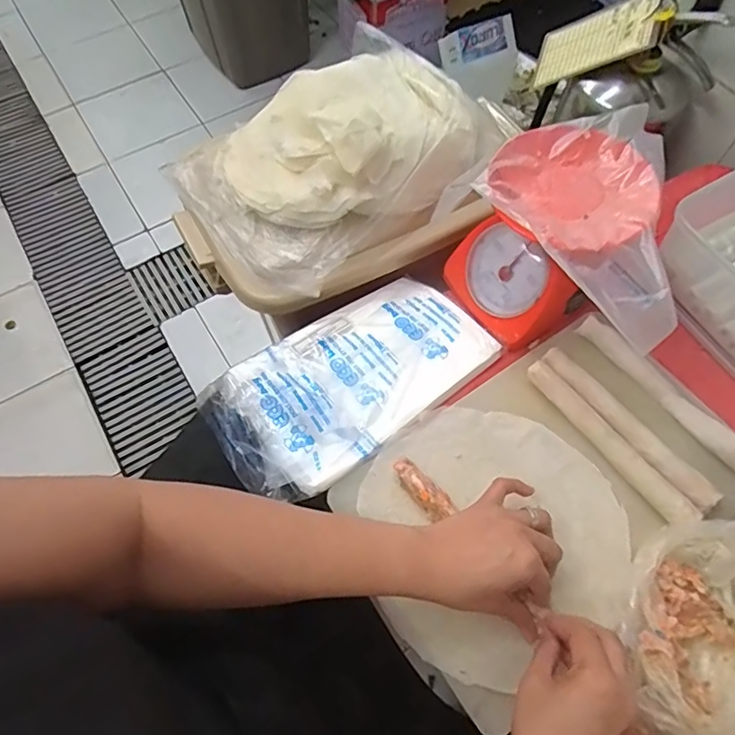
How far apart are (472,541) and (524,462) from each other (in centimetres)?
15.3

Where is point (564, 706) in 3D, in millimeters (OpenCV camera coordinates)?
(139, 240, 376)

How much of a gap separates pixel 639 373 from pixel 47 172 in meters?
1.785

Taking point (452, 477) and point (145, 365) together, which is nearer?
point (452, 477)

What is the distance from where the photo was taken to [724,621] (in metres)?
0.461

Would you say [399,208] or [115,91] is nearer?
[399,208]

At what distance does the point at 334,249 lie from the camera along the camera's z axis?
2.133ft

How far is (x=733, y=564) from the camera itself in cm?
45.8

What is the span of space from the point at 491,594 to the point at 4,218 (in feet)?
5.853

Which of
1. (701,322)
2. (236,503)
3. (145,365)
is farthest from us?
(145,365)

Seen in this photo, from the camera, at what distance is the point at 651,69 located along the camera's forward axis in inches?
28.73

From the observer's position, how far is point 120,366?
1340mm

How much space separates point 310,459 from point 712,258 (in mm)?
532

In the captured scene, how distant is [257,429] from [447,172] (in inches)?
16.28

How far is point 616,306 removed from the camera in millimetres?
485

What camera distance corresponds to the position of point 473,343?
24.53 inches

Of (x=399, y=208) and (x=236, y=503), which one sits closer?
(x=236, y=503)

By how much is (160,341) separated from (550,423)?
107.7cm

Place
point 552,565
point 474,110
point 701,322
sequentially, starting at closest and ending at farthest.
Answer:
point 552,565 → point 701,322 → point 474,110

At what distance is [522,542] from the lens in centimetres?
43.7

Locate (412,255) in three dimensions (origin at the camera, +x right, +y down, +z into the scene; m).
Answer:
(0.060, -0.149, 0.709)

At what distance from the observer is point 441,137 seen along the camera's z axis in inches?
26.40

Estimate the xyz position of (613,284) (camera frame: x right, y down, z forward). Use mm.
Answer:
(228, -77, 494)
